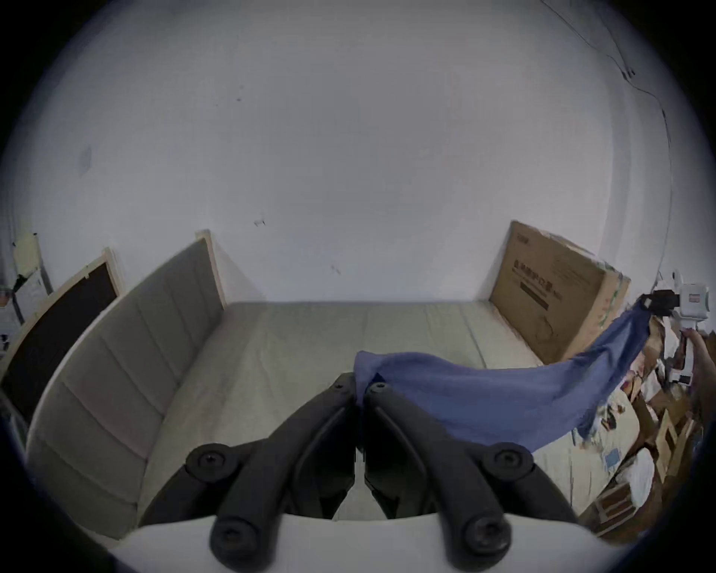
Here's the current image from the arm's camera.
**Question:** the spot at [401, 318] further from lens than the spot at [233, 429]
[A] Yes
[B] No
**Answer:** [A] Yes

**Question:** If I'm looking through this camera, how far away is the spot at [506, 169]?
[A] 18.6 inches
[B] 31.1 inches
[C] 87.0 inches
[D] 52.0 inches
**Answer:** [B] 31.1 inches

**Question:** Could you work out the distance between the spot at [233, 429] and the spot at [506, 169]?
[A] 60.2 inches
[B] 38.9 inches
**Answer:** [A] 60.2 inches

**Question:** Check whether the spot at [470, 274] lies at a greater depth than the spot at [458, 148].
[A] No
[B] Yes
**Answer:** [B] Yes

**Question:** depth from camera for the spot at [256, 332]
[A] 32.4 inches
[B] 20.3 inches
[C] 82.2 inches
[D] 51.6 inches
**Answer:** [A] 32.4 inches

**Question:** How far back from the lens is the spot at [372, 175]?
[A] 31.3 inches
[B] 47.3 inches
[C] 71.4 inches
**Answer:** [A] 31.3 inches

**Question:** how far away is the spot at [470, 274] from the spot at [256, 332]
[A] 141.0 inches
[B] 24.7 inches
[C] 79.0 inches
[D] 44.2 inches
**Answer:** [D] 44.2 inches

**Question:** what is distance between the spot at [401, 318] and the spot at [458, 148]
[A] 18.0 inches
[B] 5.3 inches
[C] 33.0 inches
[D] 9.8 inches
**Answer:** [C] 33.0 inches

